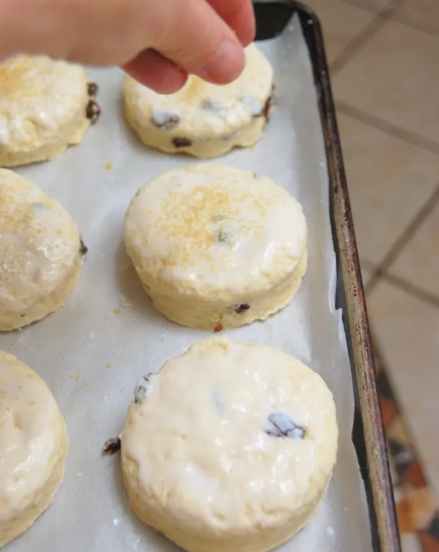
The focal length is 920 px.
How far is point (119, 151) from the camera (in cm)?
36.5
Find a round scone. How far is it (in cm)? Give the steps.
Position in the image: (217, 245)
Opposite edges: (125, 220), (305, 269)
Span in the image = √((305 - 125)² + (269 - 220)²) = 187 px
Actual span ≈ 6.4 cm
Depth = focal length · actual span / span in the image = 920 · 6.4 / 187 = 31.5 cm
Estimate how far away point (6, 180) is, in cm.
32.9
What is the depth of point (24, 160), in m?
0.35
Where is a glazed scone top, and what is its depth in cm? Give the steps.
Position in the image: (232, 436)
Opposite edges: (121, 440), (336, 431)
Span in the image = √((336 - 121)² + (440 - 431)²) = 215 px
Actual span ≈ 6.4 cm
Depth = focal length · actual span / span in the image = 920 · 6.4 / 215 = 27.4 cm
